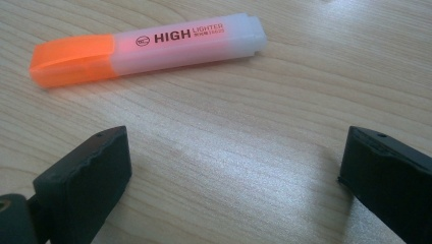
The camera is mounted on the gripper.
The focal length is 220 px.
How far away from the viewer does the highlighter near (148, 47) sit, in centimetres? I'd say 11.3cm.
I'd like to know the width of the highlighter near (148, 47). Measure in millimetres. The highlighter near (148, 47): about 22mm.
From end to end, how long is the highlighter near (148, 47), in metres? 0.120m end to end.
